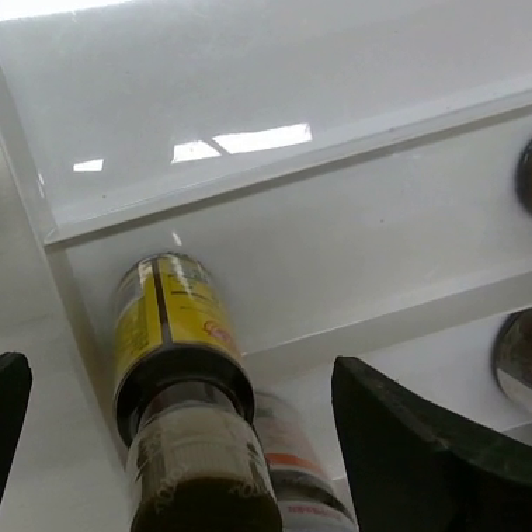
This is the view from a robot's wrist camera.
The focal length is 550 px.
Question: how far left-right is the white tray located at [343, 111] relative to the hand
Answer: 65 millimetres to the right or so.

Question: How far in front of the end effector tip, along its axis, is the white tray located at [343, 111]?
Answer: Estimated 125 millimetres.

